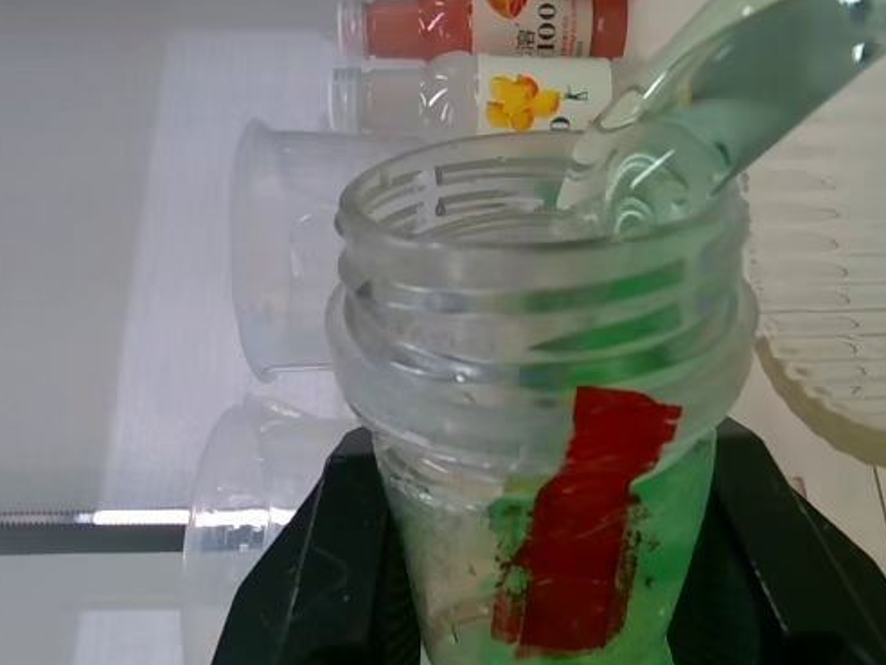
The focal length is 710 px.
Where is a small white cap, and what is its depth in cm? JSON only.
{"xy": [347, 78], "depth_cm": 42.4}
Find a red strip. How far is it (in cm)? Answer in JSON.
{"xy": [575, 559], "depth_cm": 5.8}
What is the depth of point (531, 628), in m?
0.061
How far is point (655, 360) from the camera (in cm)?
5.6
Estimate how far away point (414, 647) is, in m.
0.071
